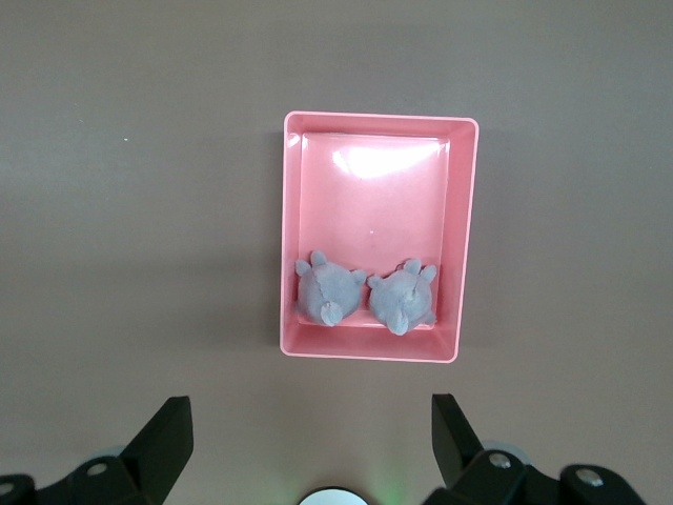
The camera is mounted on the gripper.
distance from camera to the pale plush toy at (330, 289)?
0.580 meters
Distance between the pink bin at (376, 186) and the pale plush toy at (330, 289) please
0.170 meters
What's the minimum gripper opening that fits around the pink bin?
0.246 meters
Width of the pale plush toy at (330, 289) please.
0.093 meters
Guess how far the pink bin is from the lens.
0.613 meters
